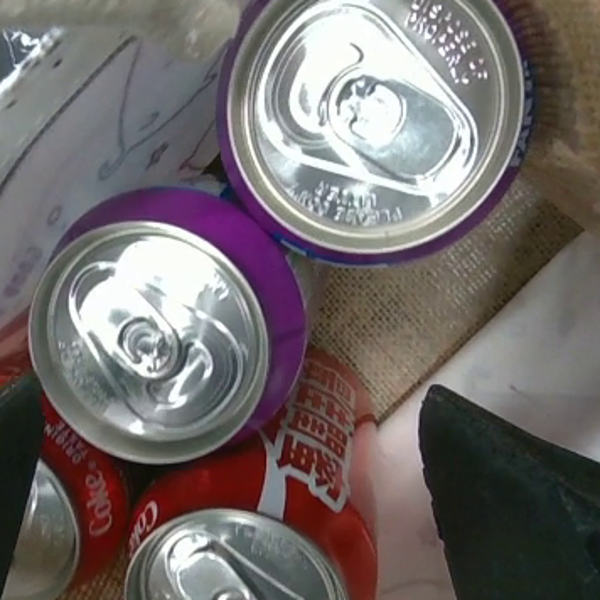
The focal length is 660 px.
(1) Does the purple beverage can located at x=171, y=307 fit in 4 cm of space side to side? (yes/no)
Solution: no
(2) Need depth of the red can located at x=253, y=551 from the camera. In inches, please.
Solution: 5.9 in
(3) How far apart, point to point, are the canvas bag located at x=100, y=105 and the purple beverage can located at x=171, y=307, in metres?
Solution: 0.043 m
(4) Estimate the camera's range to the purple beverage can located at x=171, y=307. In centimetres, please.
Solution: 13.9 cm
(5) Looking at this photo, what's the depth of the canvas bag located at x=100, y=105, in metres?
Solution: 0.130 m
